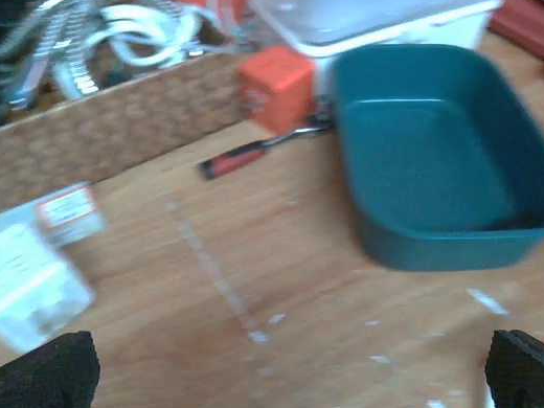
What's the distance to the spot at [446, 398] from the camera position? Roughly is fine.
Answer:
About 253 millimetres from the camera.
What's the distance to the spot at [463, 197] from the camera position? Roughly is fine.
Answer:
About 359 millimetres from the camera.
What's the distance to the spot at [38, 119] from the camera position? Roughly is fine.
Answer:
About 313 millimetres from the camera.
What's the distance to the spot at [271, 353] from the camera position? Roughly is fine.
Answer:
About 278 millimetres from the camera.
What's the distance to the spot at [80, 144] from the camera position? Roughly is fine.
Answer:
About 344 millimetres from the camera.
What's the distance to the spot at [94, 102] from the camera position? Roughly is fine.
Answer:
About 329 millimetres from the camera.
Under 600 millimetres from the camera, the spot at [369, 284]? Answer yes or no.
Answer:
yes
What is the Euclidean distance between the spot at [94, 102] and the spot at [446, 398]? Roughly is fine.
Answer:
Around 334 millimetres, point to point.
